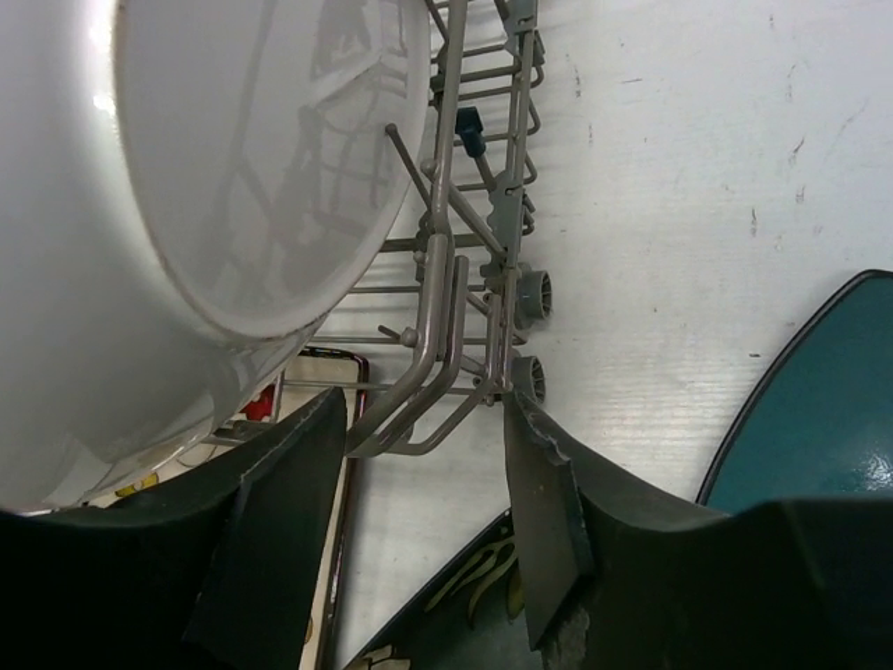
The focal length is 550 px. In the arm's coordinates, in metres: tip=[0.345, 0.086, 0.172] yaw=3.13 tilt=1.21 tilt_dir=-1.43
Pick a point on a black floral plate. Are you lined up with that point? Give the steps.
Black floral plate: at (463, 621)
Where the gripper would land if lowered straight down: (547, 454)
Offset right in the image ≈ -0.044 m
Offset up in the image ≈ -0.083 m
Image right, in the arm's axes = (cos(yaw), sin(yaw)) = (cos(3.13), sin(3.13)) = (-1.000, 0.012)
Image up, in the arm's axes = (-sin(yaw), cos(yaw)) = (-0.012, -1.000)
Move = offset right × image right + offset up × image up = -0.044 × (-1.000, 0.012) + (-0.083) × (-0.012, -1.000) = (0.045, 0.082) m
New position = tip + move = (0.345, 0.086) + (0.045, 0.082) = (0.390, 0.168) m
Distance to move = √(0.045² + 0.082²) = 0.094 m
Lined up (within 0.02 m)? 0.094 ≥ 0.02, so no
